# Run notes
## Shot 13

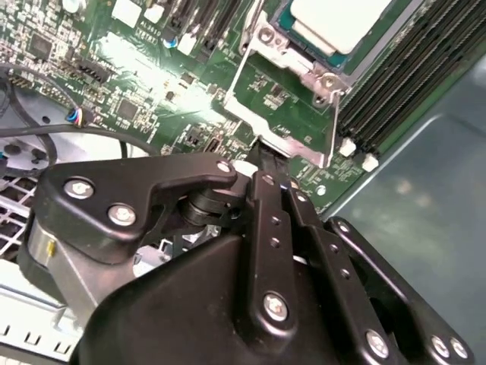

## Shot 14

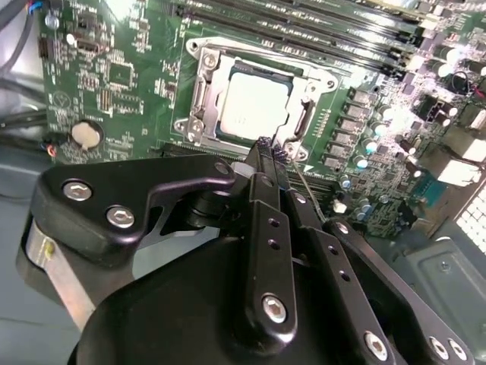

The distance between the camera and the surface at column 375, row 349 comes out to 6.3 centimetres.
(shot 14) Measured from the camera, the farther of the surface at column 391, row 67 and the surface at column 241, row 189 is the surface at column 391, row 67.
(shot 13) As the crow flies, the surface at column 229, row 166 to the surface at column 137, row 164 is 4.0 centimetres.
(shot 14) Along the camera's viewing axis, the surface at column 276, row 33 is 18.5 centimetres out.
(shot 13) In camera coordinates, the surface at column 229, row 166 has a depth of 12.0 centimetres.
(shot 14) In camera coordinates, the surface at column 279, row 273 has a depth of 7.2 centimetres.
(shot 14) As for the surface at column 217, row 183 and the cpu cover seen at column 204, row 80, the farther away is the cpu cover seen at column 204, row 80.
